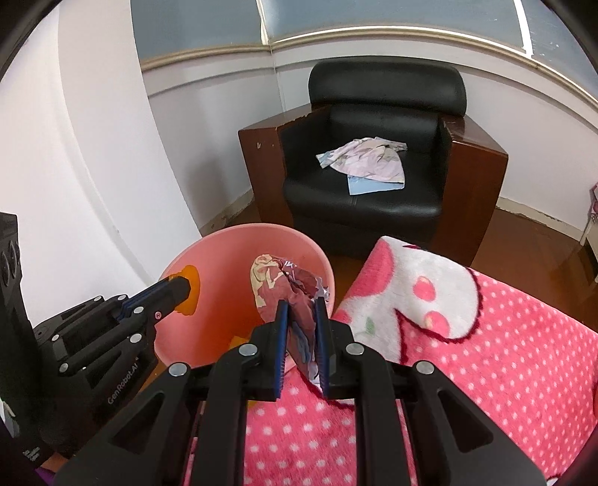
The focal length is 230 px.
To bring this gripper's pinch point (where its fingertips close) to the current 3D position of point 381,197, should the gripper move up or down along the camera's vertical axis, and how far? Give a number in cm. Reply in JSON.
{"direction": "up", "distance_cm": 18.4}

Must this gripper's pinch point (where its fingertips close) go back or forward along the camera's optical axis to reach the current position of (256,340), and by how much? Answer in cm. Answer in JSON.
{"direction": "back", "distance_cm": 4.1}

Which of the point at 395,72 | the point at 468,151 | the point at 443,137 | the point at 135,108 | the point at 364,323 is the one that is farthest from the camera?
the point at 395,72

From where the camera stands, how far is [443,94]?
0.735 metres

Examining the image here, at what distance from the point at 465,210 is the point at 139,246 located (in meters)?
1.114

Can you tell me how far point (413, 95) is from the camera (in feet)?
2.668

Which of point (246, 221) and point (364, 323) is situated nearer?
point (364, 323)

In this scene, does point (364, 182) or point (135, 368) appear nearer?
point (135, 368)

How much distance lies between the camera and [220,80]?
3.058 feet

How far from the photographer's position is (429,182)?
0.676 meters

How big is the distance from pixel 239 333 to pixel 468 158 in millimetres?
685

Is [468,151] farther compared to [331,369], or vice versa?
[468,151]

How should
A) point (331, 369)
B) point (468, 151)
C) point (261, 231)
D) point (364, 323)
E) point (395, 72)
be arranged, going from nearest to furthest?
1. point (331, 369)
2. point (364, 323)
3. point (261, 231)
4. point (468, 151)
5. point (395, 72)

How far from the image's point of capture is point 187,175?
101.5 cm

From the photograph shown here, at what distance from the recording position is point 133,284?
2.557 ft

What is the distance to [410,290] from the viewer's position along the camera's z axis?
0.237 metres

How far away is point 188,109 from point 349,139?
80.2cm

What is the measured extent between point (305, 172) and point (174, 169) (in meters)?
0.640

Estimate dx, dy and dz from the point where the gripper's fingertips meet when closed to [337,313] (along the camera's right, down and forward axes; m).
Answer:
(0.038, 0.034, 0.104)

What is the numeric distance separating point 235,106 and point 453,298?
133.6 centimetres

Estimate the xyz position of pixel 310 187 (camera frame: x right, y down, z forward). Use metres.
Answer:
(0.036, -0.199, 0.766)

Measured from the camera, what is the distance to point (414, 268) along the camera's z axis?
0.255 meters

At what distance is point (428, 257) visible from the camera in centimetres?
25.9

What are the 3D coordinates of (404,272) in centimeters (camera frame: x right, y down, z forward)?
(12.6, 3.1, 25.6)

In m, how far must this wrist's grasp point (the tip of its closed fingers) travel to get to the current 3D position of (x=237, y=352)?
0.058

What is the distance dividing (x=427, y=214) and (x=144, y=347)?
2.306 feet

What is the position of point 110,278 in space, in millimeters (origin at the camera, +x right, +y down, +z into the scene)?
(-753, 128, 675)
